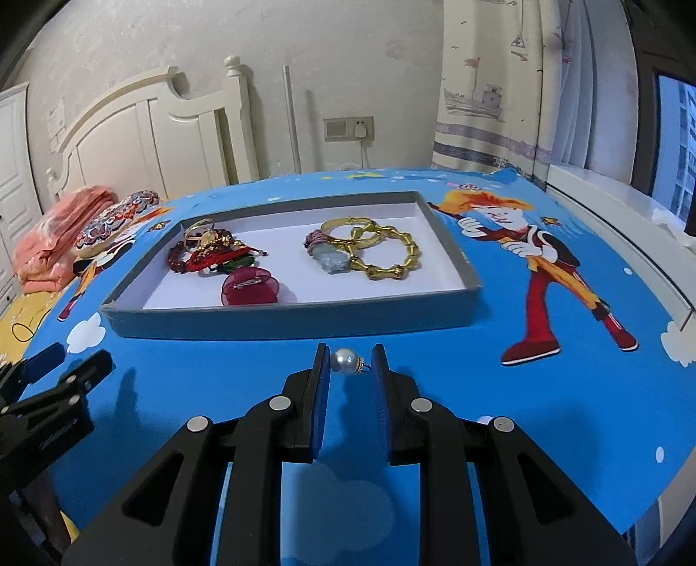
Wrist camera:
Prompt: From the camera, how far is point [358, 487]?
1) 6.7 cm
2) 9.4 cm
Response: 2

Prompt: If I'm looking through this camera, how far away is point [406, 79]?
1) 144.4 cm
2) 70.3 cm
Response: 2

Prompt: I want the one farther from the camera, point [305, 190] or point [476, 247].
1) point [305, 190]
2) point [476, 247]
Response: 1

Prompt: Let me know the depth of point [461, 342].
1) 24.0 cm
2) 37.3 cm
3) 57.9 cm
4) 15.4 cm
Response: 4

